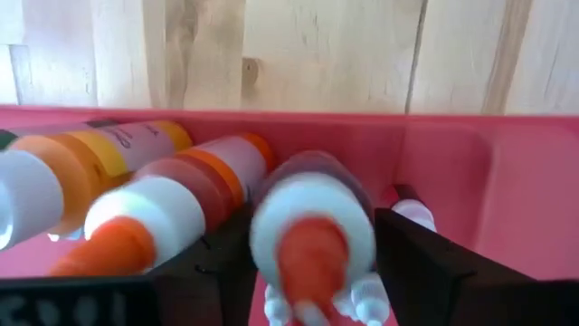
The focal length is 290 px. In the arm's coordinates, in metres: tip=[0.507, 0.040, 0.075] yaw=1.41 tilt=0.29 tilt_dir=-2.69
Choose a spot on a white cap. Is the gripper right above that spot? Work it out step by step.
White cap: at (31, 189)
Going straight down, the gripper lands at: (319, 217)
Gap right in the picture ≈ -0.080 m
Gap up in the picture ≈ 0.016 m
Picture right, in the arm's axes = (cos(yaw), sin(yaw)) = (cos(1.41), sin(1.41)) = (0.160, 0.987)
Picture up, in the arm's axes = (-sin(yaw), cos(yaw)) = (-0.987, 0.160)
Move = gap right × picture right + gap up × picture up = -0.080 × (0.160, 0.987) + 0.016 × (-0.987, 0.160) = (-0.029, -0.076) m
Target = tip + move = (0.507, 0.040) + (-0.029, -0.076) = (0.478, -0.036) m
Distance to move = √((-0.029)² + (-0.076)²) = 0.081 m
Lined up (within 0.02 m)? 0.081 ≥ 0.02, so no
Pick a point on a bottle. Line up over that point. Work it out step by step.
Bottle: at (61, 167)
Going straight down, the gripper lands at: (319, 217)
Gap right in the picture ≈ -0.078 m
Gap up in the picture ≈ 0.022 m
Picture right, in the arm's axes = (cos(yaw), sin(yaw)) = (cos(1.41), sin(1.41)) = (0.160, 0.987)
Picture up, in the arm's axes = (-sin(yaw), cos(yaw)) = (-0.987, 0.160)
Move = gap right × picture right + gap up × picture up = -0.078 × (0.160, 0.987) + 0.022 × (-0.987, 0.160) = (-0.034, -0.073) m
Target = tip + move = (0.507, 0.040) + (-0.034, -0.073) = (0.473, -0.033) m
Distance to move = √((-0.034)² + (-0.073)²) = 0.081 m
Lined up already (within 0.02 m)? 0.081 ≥ 0.02, so no
